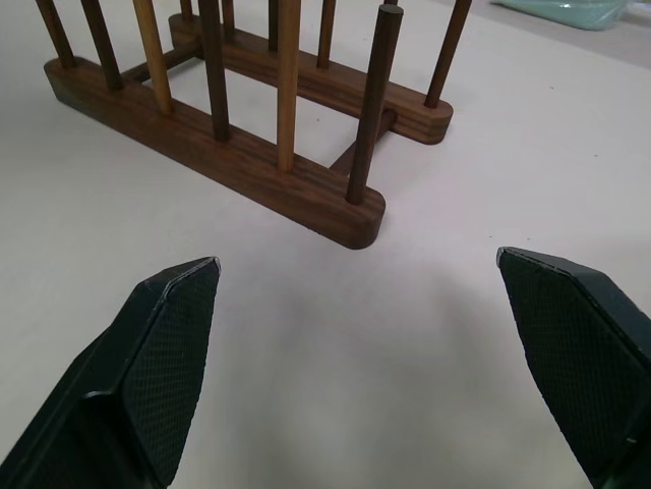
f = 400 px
Query: What's the camera depth reading for pixel (363, 446)?
Result: 126 mm
Query: What's the camera depth reading for the rack at pixel (234, 153)?
Result: 192 mm
Query: What's the camera depth reading for pixel (390, 469)?
Result: 122 mm
Query: What's the camera depth reading for pixel (165, 419)?
Result: 69 mm
